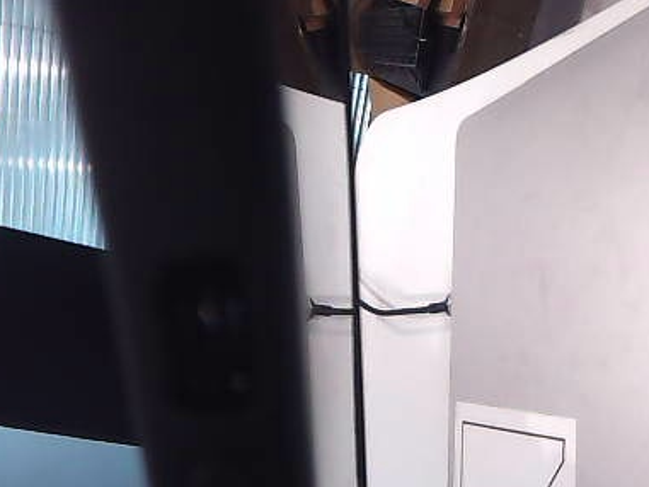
Is the distance from the camera to the spot at [549, 28] greater than the distance to the spot at [532, 399]?

yes

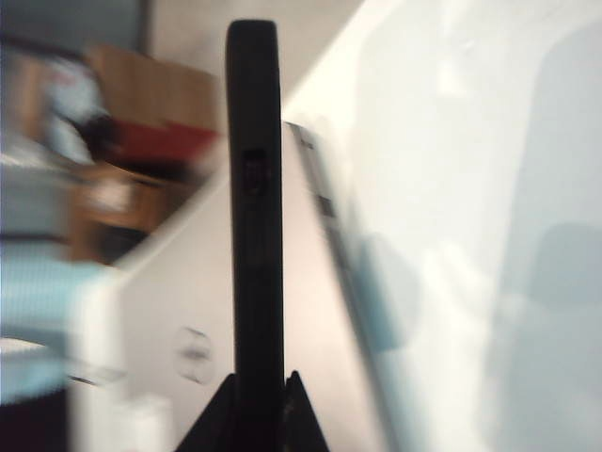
Is the distance from the camera to the spot at [285, 314] greater than the distance to the phone located at [256, 236]?

yes

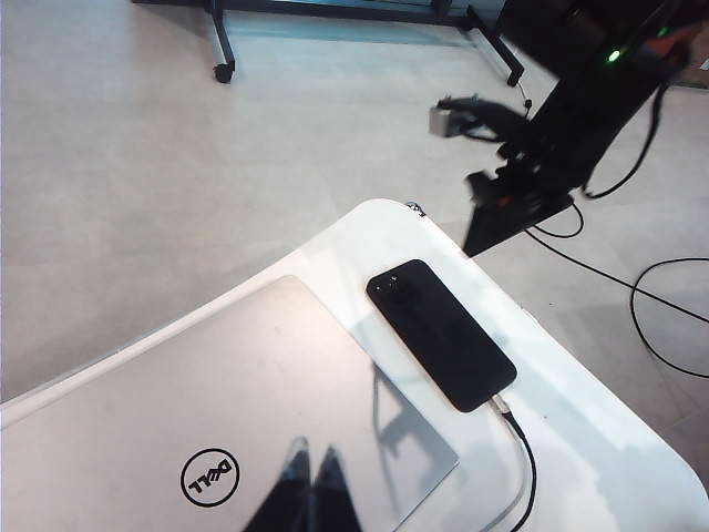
Is the distance from the camera to the spot at [260, 121] greater than the distance to the spot at [137, 315]?

yes

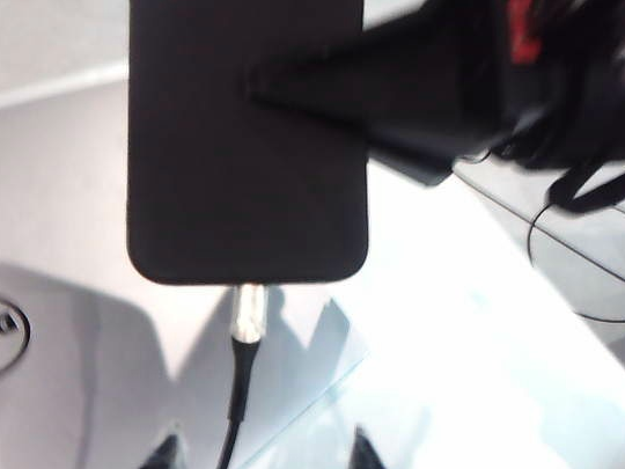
Is the distance from the camera to the spot at [264, 444] greater than the distance to the phone located at [247, 137]?

yes

